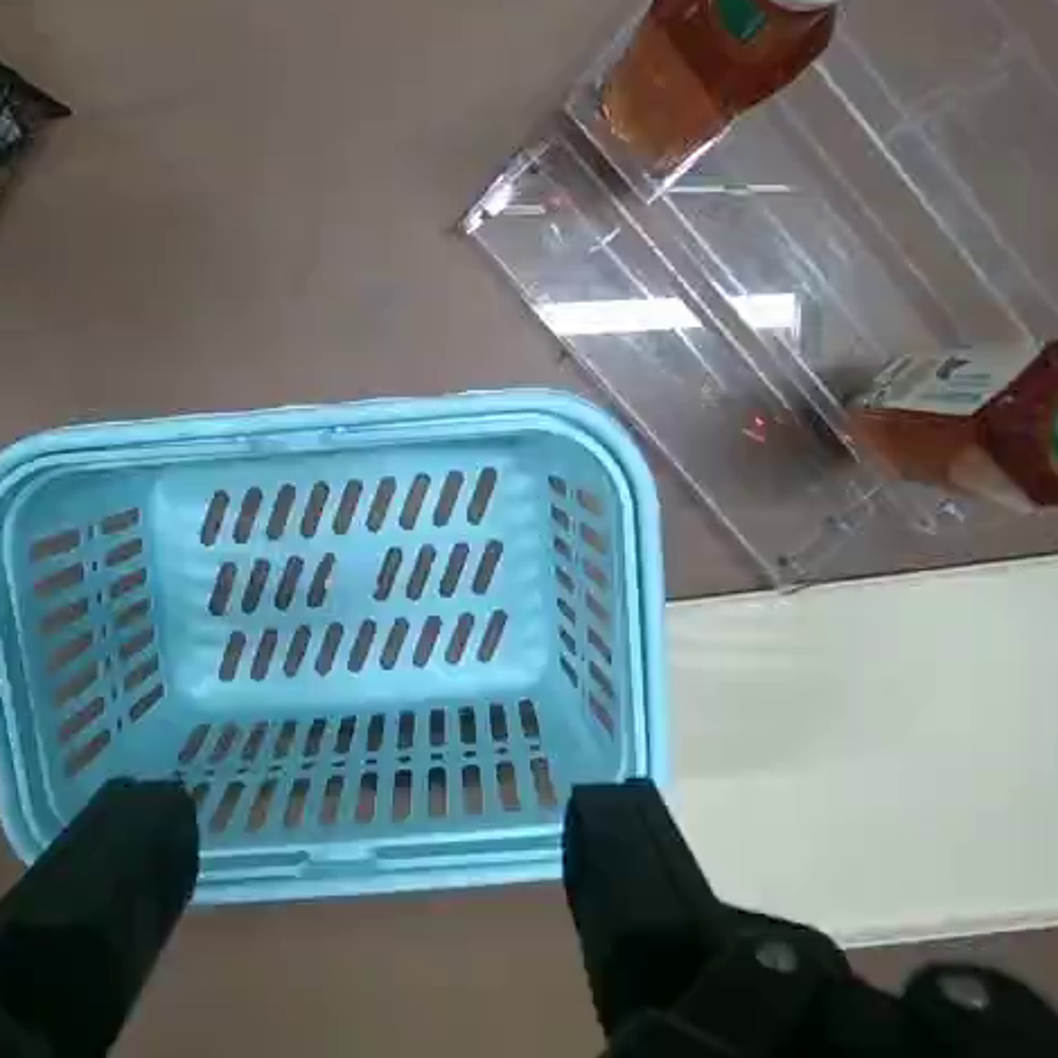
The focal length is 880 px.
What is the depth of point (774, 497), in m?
0.566
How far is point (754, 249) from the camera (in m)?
0.541
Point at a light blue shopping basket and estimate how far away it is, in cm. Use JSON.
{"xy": [307, 441], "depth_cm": 39.6}
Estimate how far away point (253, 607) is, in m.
0.580
